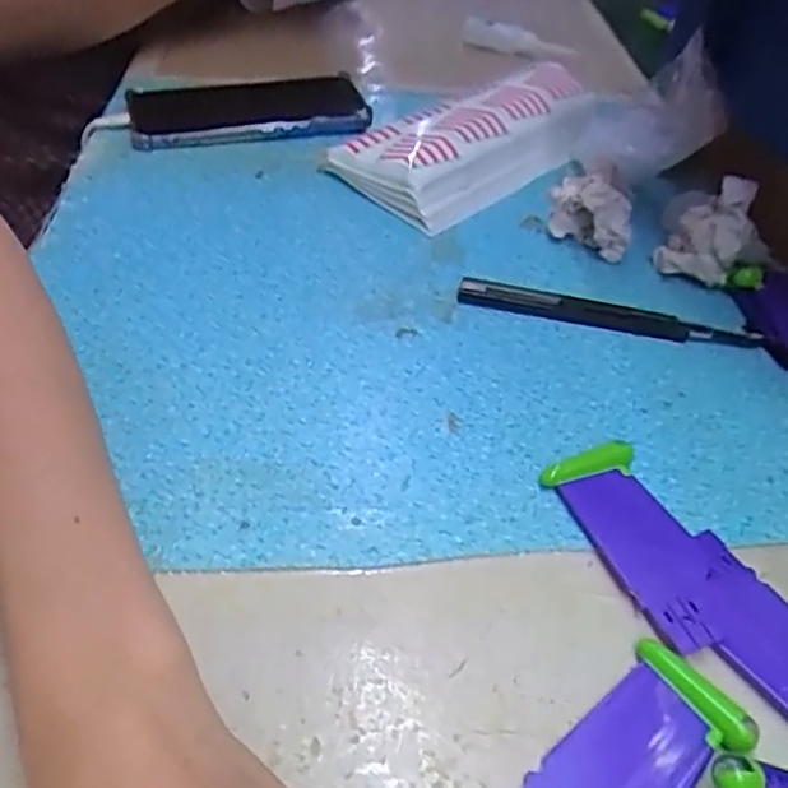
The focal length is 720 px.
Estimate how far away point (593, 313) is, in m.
0.388
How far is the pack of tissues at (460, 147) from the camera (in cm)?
51.0
